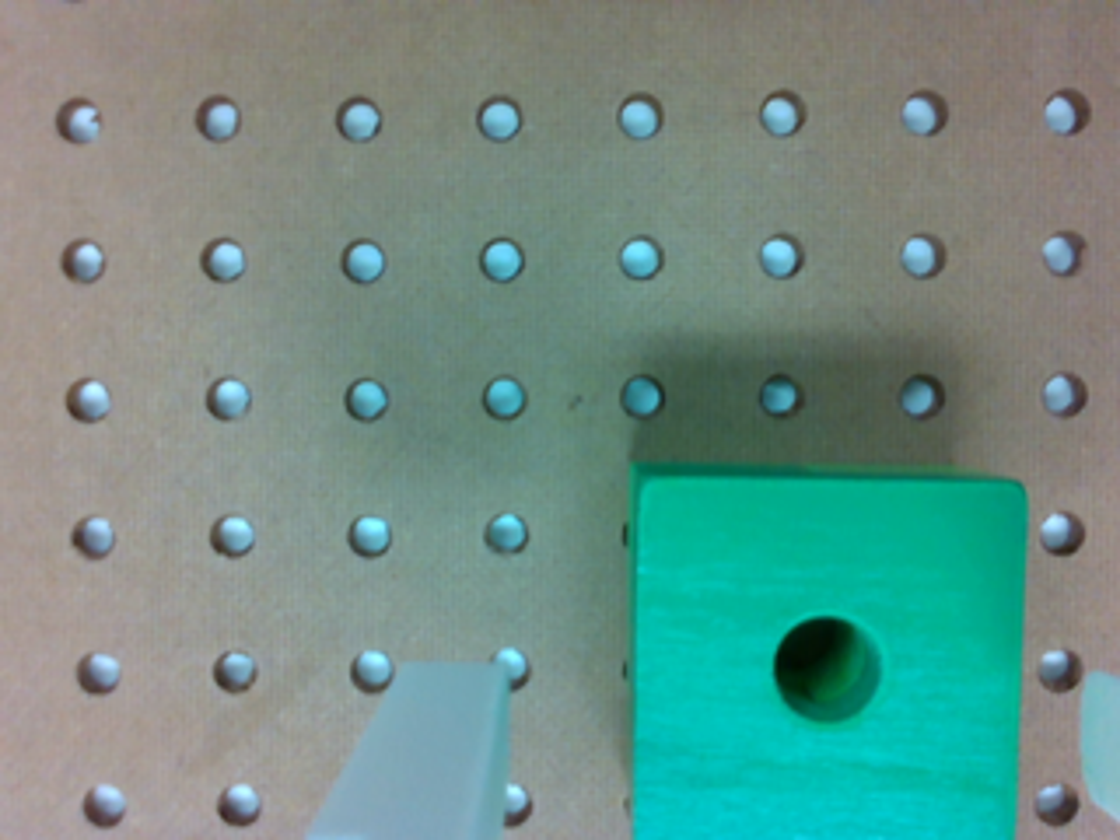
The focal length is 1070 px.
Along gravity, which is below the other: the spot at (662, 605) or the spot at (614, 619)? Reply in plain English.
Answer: The one that's lower is the spot at (614, 619).
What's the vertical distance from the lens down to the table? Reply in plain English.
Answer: The lens's height over the table is 7.7 in.
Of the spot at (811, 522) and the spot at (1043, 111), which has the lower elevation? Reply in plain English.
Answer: The one that's lower is the spot at (1043, 111).
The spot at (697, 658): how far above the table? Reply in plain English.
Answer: The spot at (697, 658) is 1.2 in above the table.
